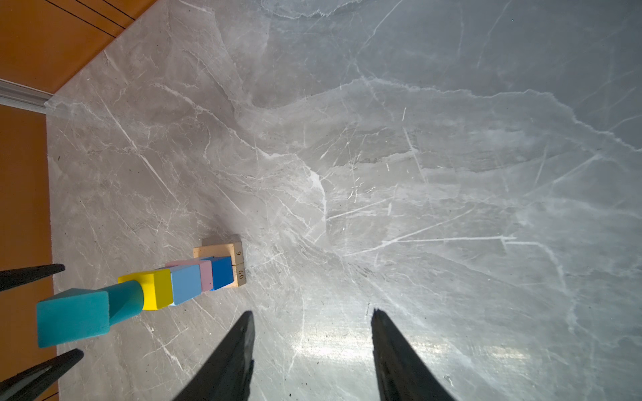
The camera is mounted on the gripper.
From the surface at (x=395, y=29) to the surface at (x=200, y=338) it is 42.7 cm.
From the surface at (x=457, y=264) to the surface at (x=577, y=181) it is 9.6 cm.
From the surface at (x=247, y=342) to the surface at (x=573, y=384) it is 23.2 cm.
